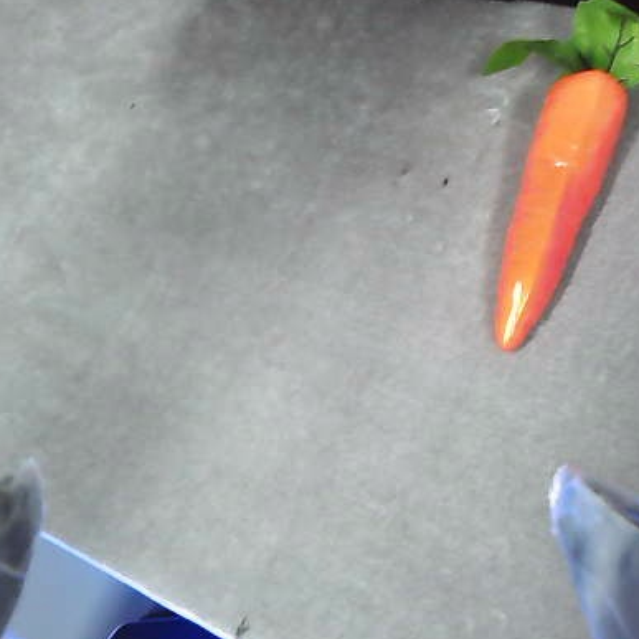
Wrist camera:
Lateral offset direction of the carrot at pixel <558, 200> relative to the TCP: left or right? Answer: Right, I think.
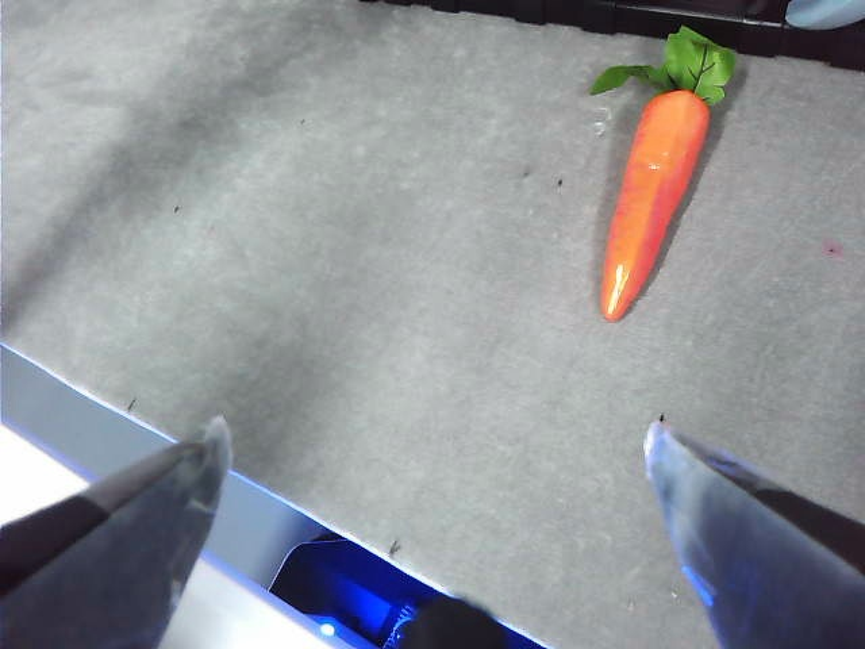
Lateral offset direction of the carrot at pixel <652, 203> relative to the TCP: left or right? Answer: Right, I think.
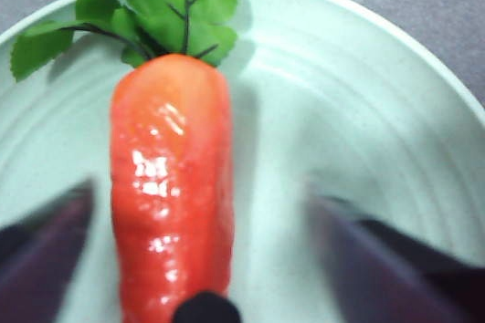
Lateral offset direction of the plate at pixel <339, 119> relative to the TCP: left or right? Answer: Right, I think.
